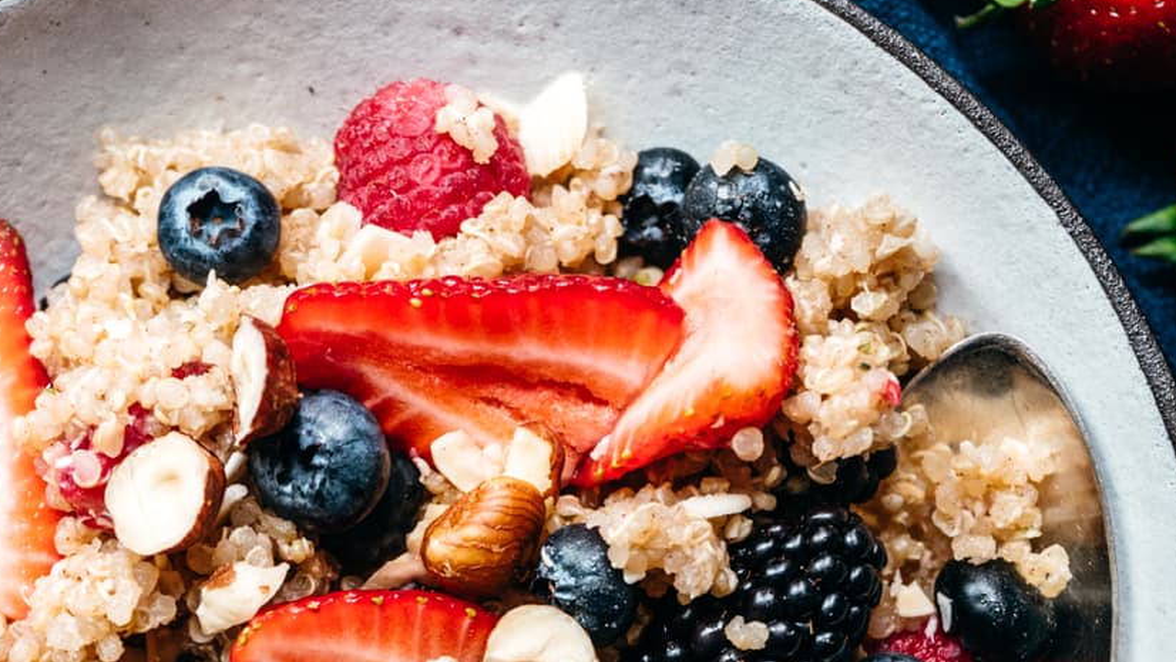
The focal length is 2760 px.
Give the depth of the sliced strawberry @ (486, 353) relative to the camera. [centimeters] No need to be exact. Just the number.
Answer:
31
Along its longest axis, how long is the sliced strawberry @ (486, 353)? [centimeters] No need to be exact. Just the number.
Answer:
4
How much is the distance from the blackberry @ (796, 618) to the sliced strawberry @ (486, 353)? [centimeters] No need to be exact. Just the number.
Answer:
5
